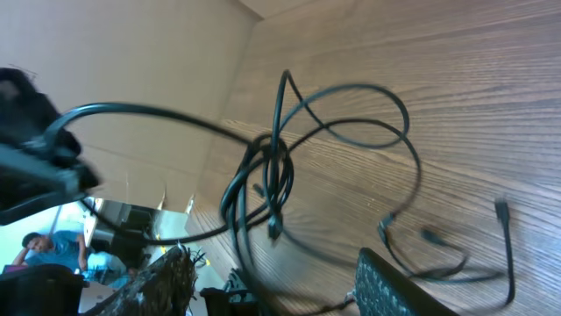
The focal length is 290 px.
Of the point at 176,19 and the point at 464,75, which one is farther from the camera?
the point at 176,19

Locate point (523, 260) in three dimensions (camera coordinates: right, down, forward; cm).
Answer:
(27.4, 11.5, 31.5)

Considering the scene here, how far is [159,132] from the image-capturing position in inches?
37.29

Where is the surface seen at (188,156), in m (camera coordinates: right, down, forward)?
(-0.322, 0.000, 1.018)

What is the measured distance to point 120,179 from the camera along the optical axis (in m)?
0.901

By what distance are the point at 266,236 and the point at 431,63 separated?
486 millimetres

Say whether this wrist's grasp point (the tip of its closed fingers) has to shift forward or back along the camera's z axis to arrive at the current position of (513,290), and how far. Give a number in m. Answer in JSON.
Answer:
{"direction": "forward", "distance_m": 0.219}

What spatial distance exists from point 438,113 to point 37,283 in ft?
1.928

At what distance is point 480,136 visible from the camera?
38.0 centimetres

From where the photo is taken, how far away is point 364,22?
614mm

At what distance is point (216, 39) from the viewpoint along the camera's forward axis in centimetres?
99.7

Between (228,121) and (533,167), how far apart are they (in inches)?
32.74

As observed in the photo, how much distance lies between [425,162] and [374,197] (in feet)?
0.323

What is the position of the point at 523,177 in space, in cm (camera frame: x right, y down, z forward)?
(29.1, 2.5, 33.4)

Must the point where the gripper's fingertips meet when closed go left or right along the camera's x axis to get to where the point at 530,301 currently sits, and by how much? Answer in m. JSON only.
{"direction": "right", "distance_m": 0.270}

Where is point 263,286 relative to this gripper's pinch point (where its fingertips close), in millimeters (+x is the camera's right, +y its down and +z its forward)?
(-32, 253, 534)

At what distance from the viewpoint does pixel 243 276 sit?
69.0cm

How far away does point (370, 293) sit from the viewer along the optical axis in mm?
81

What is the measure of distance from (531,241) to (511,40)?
0.870 feet

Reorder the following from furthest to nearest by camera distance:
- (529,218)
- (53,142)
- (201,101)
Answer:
(201,101)
(529,218)
(53,142)

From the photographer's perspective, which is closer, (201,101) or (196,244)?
(196,244)

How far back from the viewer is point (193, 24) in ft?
3.096

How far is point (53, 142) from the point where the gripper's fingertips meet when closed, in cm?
13.7

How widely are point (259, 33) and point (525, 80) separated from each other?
828 millimetres

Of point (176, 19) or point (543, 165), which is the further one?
point (176, 19)

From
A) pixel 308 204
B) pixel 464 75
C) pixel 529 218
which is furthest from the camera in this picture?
pixel 308 204

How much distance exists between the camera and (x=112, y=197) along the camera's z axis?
897 millimetres
